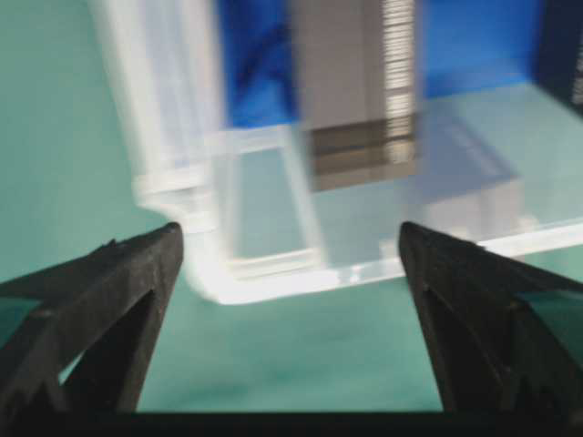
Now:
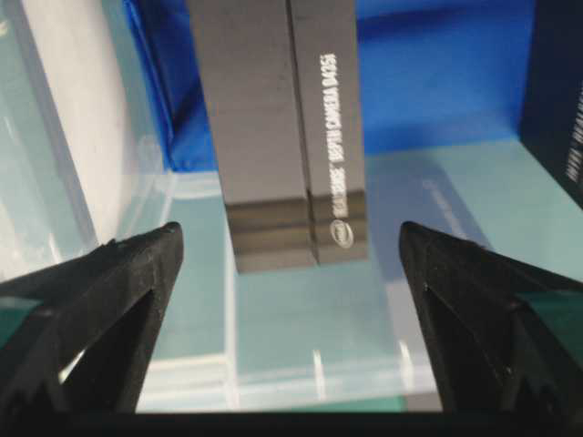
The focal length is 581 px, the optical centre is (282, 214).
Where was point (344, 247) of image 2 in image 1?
[402, 163]
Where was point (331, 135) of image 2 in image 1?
[390, 67]
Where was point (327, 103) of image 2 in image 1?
[387, 40]
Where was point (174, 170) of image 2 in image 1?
[235, 127]
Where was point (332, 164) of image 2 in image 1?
[391, 92]
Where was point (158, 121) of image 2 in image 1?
[227, 79]
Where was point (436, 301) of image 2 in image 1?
on the gripper
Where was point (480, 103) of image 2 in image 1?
[497, 52]
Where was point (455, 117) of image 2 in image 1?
[477, 66]
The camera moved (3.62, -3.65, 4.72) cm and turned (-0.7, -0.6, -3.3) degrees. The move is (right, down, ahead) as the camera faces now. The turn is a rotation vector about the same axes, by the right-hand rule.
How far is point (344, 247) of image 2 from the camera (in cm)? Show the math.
Same point in image 1: (402, 163)
Lens distortion: small
Without the rotation = (402, 163) rotated by (0.7, 0.6, 3.3) degrees = (411, 163)
Parallax in y = 163 - 247 = -84 px
Pixels from centre = 163 - 214 = -51 px
Depth = (focal length × move down - pixels from centre × move ahead) / parallax = (581 × (-3.65) - (-51) × 4.72) / (-84) = (-2120.65 - (-240.72)) / (-84) = -1879.93 / (-84) = 22.4 cm
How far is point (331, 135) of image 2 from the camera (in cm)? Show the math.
Same point in image 1: (390, 67)
Lens distortion: small
Without the rotation = (390, 67) rotated by (0.7, 0.6, 3.3) degrees = (405, 66)
Parallax in x = 405 - 331 = 74 px
Pixels from centre = 405 - 282 = 123 px
Depth = (focal length × move right - pixels from centre × move ahead) / parallax = (581 × 3.62 - 123 × 4.72) / 74 = (2103.22 - 580.56) / 74 = 1522.66 / 74 = 20.6 cm
